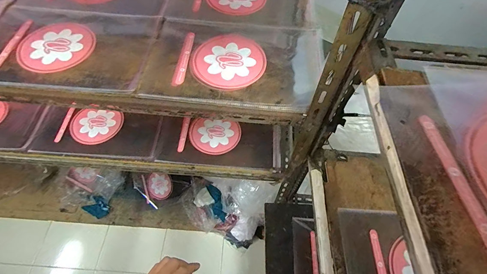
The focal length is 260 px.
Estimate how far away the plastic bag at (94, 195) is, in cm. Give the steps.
Endpoints: (61, 184), (124, 184)
Actual size: about 33.5 cm
Apparent size = 124 - 61 = 63 px
Depth = focal length * actual size / apparent size = 260 * 33.5 / 63 = 138.3 cm
